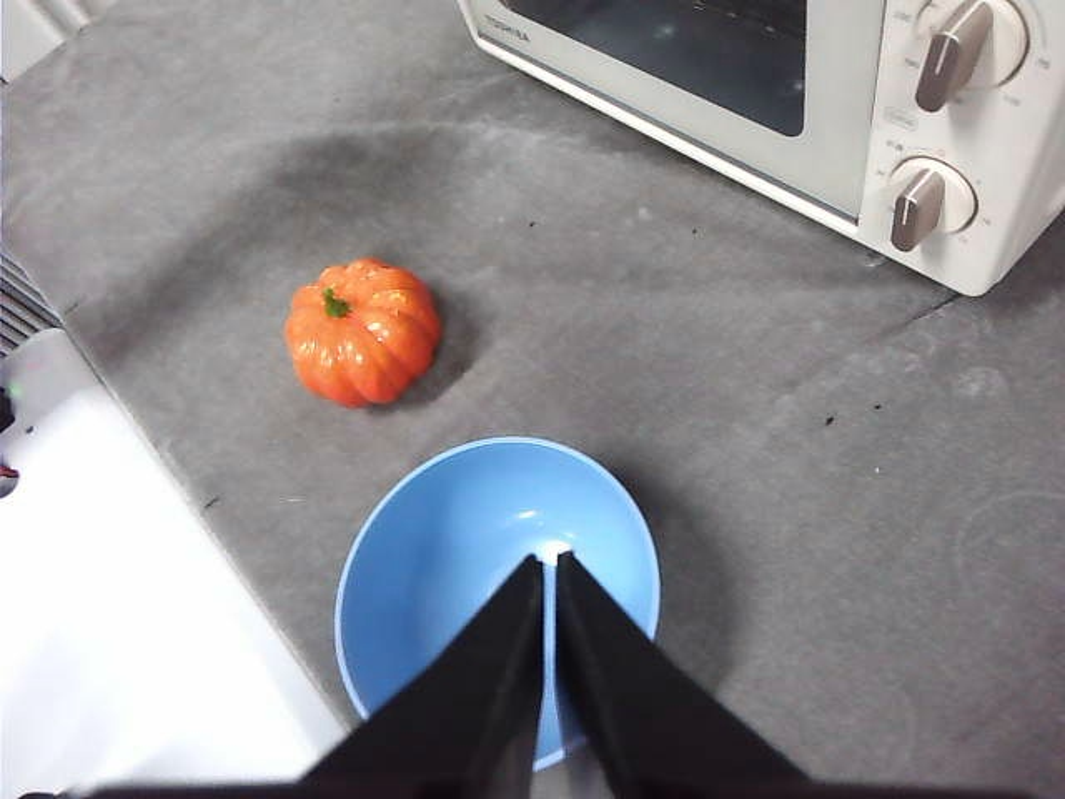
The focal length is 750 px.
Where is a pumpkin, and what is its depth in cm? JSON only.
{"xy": [363, 325], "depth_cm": 39.0}
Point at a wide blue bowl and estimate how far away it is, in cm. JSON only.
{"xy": [493, 500], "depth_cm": 35.9}
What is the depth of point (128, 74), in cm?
66.4
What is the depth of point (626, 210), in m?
0.448
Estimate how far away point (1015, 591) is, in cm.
30.3
